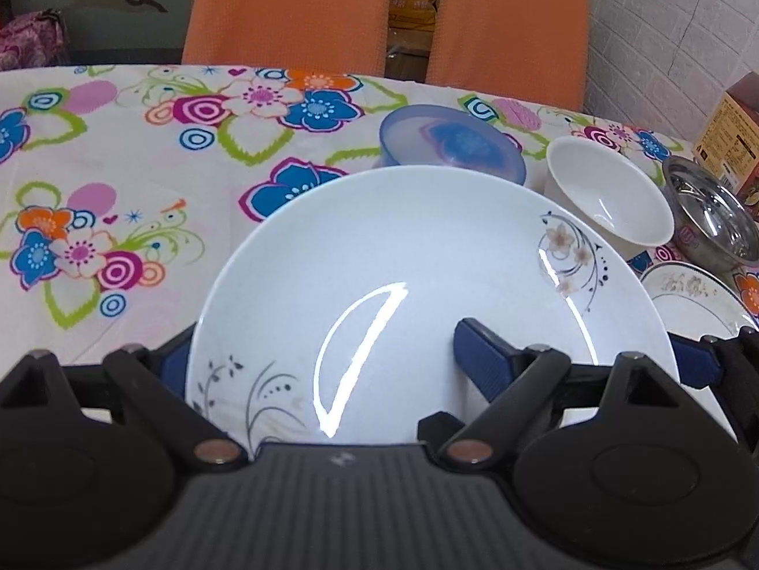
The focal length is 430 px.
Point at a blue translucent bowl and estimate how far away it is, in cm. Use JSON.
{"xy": [417, 134], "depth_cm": 29.4}
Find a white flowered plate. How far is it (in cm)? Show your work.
Position in the image: (327, 322)
Endpoints: (379, 169), (437, 410)
Apparent span = sqrt((437 - 379)**2 + (410 - 169)**2) = 248 px
True span ~ 9.2 cm
Distance = focal length * true span / apparent span = 430 * 9.2 / 248 = 16.0 cm
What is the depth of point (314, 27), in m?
0.718
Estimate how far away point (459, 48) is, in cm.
77.6
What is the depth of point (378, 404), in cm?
13.9
